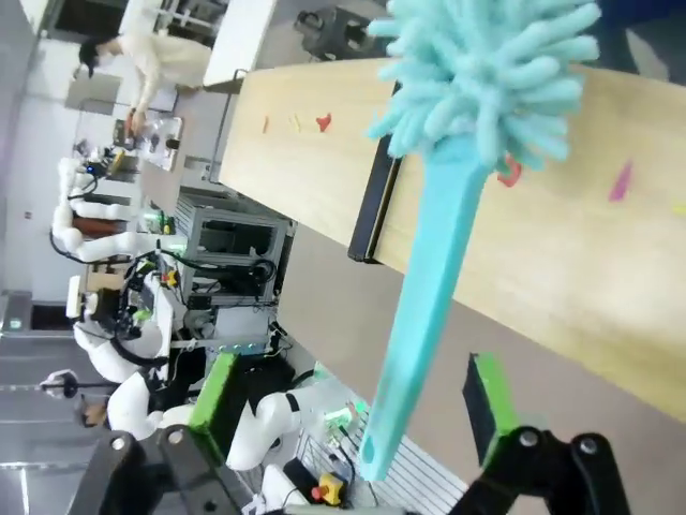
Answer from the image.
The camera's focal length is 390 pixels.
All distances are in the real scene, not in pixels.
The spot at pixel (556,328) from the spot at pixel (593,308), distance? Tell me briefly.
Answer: Close to 0.030m.
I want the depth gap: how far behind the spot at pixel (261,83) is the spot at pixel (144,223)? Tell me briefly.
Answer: Roughly 2.007m farther from the camera.
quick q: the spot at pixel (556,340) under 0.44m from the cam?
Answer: yes
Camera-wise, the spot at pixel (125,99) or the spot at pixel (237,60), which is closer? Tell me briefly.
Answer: It looks like the spot at pixel (237,60) is nearer.
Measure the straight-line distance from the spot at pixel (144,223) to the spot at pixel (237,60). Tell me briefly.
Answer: roughly 1.567m
